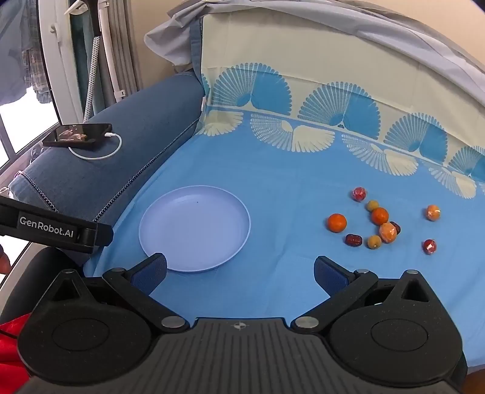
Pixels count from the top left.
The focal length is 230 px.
(1) In the picture, is the empty pale lilac plate seen at [194, 230] further left or further right than the phone?
Solution: right
(2) To get the phone onto the empty pale lilac plate seen at [194, 230], is the required image direction down or up?
Solution: down
(3) Is the 110 mm finger gap too small to fit the empty pale lilac plate seen at [194, 230]? (yes/no)
Solution: yes
